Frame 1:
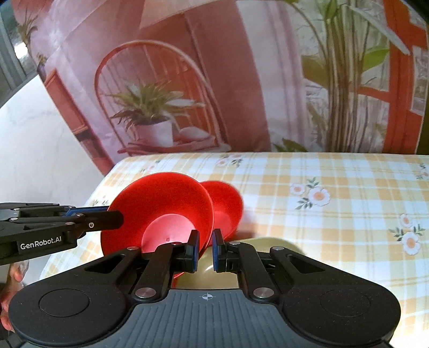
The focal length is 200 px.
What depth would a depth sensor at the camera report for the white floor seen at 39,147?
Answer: 0.777 m
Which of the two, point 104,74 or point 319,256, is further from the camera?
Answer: point 104,74
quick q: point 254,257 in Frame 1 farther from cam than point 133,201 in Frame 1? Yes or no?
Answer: no
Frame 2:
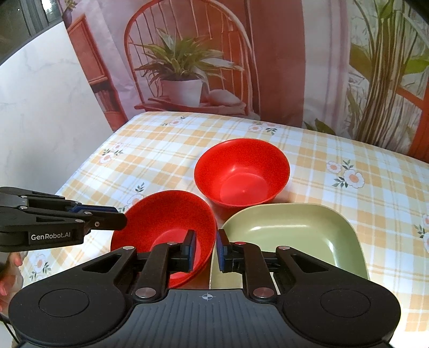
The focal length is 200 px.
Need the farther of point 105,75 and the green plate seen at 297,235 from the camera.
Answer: point 105,75
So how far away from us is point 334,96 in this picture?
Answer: 0.332 m
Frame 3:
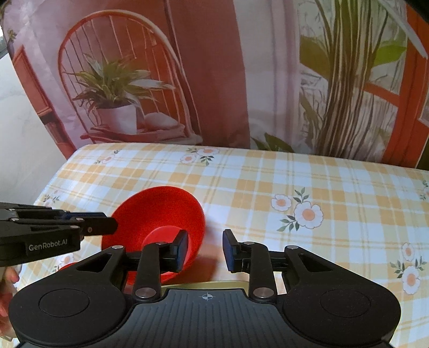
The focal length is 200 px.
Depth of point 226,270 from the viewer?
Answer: 0.203 m
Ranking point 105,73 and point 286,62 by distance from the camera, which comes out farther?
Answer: point 105,73
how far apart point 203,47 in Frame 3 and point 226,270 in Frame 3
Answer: 0.338 m
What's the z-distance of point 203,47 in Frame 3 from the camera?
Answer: 0.281 m
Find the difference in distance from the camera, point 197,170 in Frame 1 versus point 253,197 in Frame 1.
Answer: 0.101 m
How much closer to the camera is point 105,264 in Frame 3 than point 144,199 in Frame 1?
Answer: 0.130 m
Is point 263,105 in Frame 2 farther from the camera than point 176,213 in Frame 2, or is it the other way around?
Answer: point 263,105 in Frame 2
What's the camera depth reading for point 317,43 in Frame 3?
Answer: 0.206 m
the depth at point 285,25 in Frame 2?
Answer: 0.270 m
